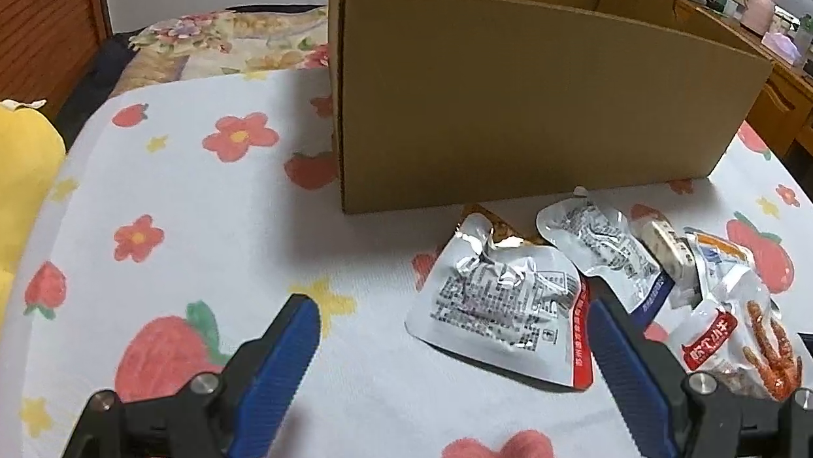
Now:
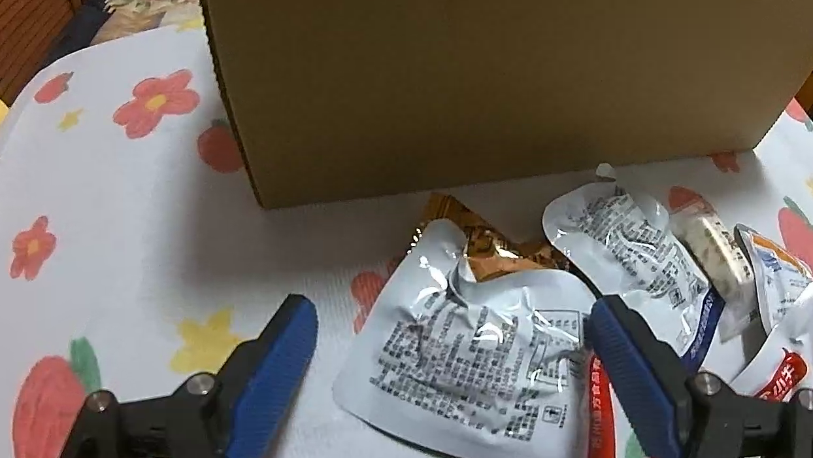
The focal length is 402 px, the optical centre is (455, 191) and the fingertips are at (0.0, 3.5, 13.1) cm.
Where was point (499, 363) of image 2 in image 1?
[514, 298]
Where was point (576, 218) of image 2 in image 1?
[559, 221]
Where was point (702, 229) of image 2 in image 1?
[652, 229]
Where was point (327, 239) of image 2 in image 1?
[393, 233]
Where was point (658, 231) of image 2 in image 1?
[616, 229]
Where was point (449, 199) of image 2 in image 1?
[477, 206]
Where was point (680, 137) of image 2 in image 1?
[643, 168]
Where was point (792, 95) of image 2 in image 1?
[736, 134]
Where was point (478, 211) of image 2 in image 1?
[497, 213]
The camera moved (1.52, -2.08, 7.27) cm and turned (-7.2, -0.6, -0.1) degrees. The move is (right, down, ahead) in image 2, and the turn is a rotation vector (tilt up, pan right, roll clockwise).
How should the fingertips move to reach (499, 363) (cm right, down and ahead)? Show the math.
In image 1: (514, 298)
Lens distortion: small
With the camera's turn undone = (514, 298) rotated by (7.2, 0.6, 0.1) degrees = (517, 246)
Parallax in y = 246 − 363 = -117 px
Pixels from centre = 246 − 191 = 55 px
Depth = (focal length × move down − pixels from centre × move ahead) / parallax = (402 × (-2.08) − 55 × 7.27) / (-117) = (-836.16 − 399.85) / (-117) = -1236.01 / (-117) = 10.6 cm
Right of the camera ≈ 1.3 cm
Down from the camera ≈ 4.9 cm
Offset = (right, down, depth) − fingertips = (1.3, 4.9, 10.6) − (0.0, 3.5, 13.1) = (1.3, 1.4, -2.5) cm
Between the fingers? maybe
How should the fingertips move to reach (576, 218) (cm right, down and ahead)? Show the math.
In image 1: (559, 221)
Lens distortion: small
With the camera's turn undone = (559, 221) rotated by (7.2, 0.6, 0.1) degrees = (563, 171)
Parallax in y = 171 − 218 = -47 px
Pixels from centre = 171 − 191 = -20 px
Depth = (focal length × move down − pixels from centre × move ahead) / parallax = (402 × (-2.08) − (-20) × 7.27) / (-47) = (-836.16 − (-145.4)) / (-47) = -690.76 / (-47) = 14.7 cm
Right of the camera ≈ 4.6 cm
Down from the camera ≈ 1.0 cm
Offset = (right, down, depth) − fingertips = (4.6, 1.0, 14.7) − (0.0, 3.5, 13.1) = (4.6, -2.5, 1.6) cm
Between the fingers? no
